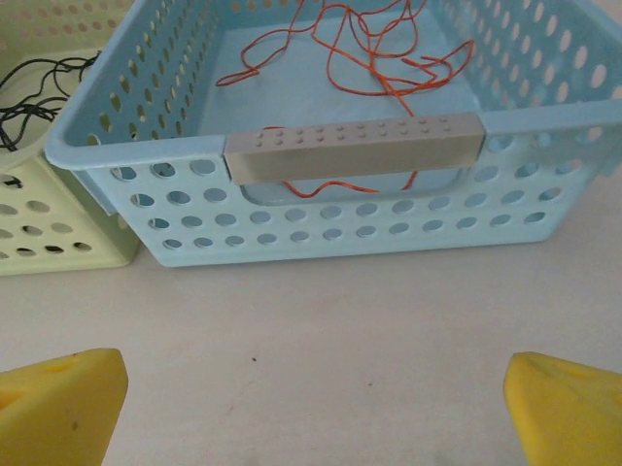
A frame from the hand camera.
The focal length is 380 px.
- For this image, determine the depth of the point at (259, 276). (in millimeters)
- 187 mm
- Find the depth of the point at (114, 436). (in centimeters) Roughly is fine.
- 15 cm
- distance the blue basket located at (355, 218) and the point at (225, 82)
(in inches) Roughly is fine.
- 8 in
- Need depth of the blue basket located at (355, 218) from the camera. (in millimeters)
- 157 mm
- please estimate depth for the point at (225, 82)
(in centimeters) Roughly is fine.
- 30 cm
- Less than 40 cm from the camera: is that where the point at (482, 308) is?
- yes
